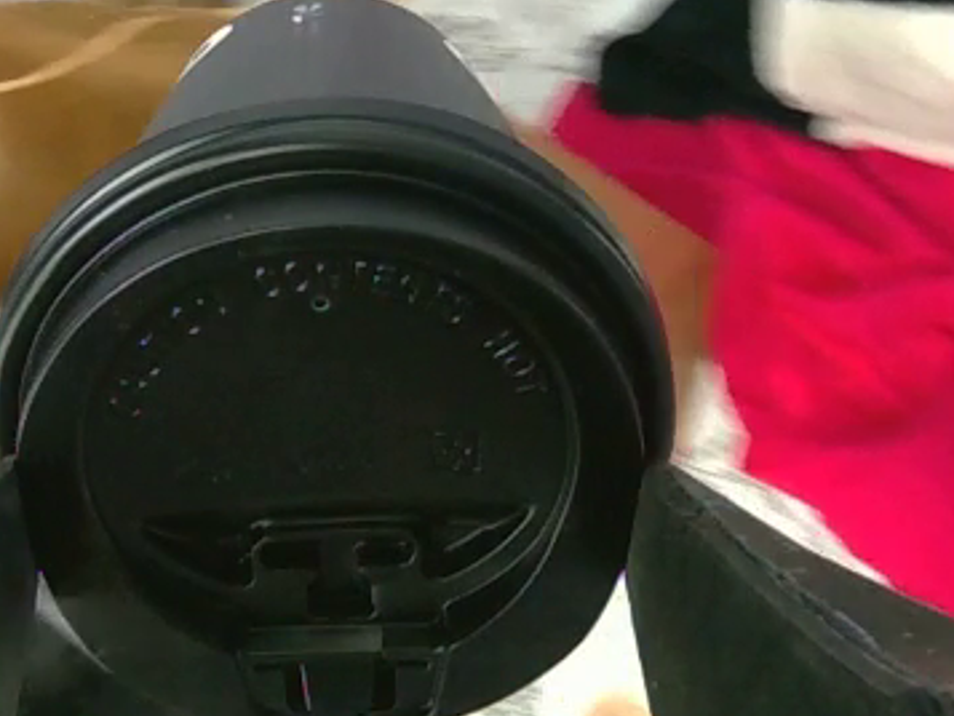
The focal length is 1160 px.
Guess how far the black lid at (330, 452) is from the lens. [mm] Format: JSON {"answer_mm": 139}
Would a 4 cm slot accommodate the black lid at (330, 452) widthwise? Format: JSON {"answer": false}
